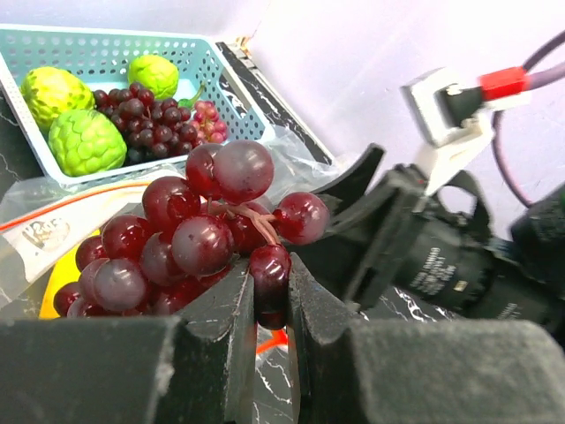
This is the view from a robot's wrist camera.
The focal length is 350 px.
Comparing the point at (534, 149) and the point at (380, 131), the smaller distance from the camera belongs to the point at (534, 149).
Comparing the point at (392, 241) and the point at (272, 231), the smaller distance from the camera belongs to the point at (272, 231).
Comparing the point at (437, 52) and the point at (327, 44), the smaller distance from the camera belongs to the point at (437, 52).
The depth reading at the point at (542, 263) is 18.2 centimetres.
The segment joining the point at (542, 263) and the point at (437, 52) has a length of 48.8 centimetres.
